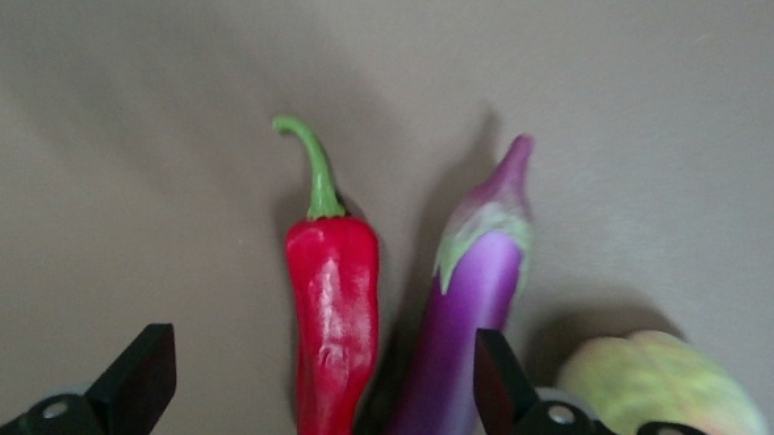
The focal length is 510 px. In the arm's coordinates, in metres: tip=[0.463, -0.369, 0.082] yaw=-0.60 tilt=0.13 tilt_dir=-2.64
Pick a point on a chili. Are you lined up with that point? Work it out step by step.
Chili: at (331, 317)
Going straight down, the gripper lands at: (340, 289)
Offset right in the image ~ -0.004 m
Offset up in the image ~ -0.012 m
Image right, in the arm's axes = (cos(yaw), sin(yaw)) = (cos(-0.60), sin(-0.60)) = (0.825, -0.565)
Image up, in the arm's axes = (-sin(yaw), cos(yaw)) = (0.565, 0.825)
Move = offset right * image right + offset up * image up = -0.004 * (0.825, -0.565) + (-0.012) * (0.565, 0.825) = (-0.010, -0.008) m
New position = tip + move = (0.463, -0.369) + (-0.010, -0.008) = (0.453, -0.377) m
Distance to move = sqrt((-0.010)**2 + (-0.008)**2) = 0.013 m
Lined up (within 0.02 m)? 0.013 < 0.02, so yes
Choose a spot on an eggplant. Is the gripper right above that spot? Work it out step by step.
Eggplant: at (472, 304)
Going straight down, the gripper lands at: (340, 289)
Offset right in the image ~ 0.054 m
Offset up in the image ~ -0.004 m
Image right, in the arm's axes = (cos(yaw), sin(yaw)) = (cos(-0.60), sin(-0.60)) = (0.825, -0.565)
Image up, in the arm's axes = (-sin(yaw), cos(yaw)) = (0.565, 0.825)
Move = offset right * image right + offset up * image up = 0.054 * (0.825, -0.565) + (-0.004) * (0.565, 0.825) = (0.042, -0.034) m
New position = tip + move = (0.463, -0.369) + (0.042, -0.034) = (0.505, -0.403) m
Distance to move = sqrt(0.042**2 + (-0.034)**2) = 0.054 m
Lined up (within 0.02 m)? 0.054 >= 0.02, so no
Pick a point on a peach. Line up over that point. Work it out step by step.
Peach: at (656, 383)
Going straight down, the gripper lands at: (340, 289)
Offset right in the image ~ 0.132 m
Offset up in the image ~ -0.041 m
Image right, in the arm's axes = (cos(yaw), sin(yaw)) = (cos(-0.60), sin(-0.60)) = (0.825, -0.565)
Image up, in the arm's axes = (-sin(yaw), cos(yaw)) = (0.565, 0.825)
Move = offset right * image right + offset up * image up = 0.132 * (0.825, -0.565) + (-0.041) * (0.565, 0.825) = (0.086, -0.108) m
New position = tip + move = (0.463, -0.369) + (0.086, -0.108) = (0.549, -0.477) m
Distance to move = sqrt(0.086**2 + (-0.108)**2) = 0.138 m
Already lined up (within 0.02 m)? 0.138 >= 0.02, so no
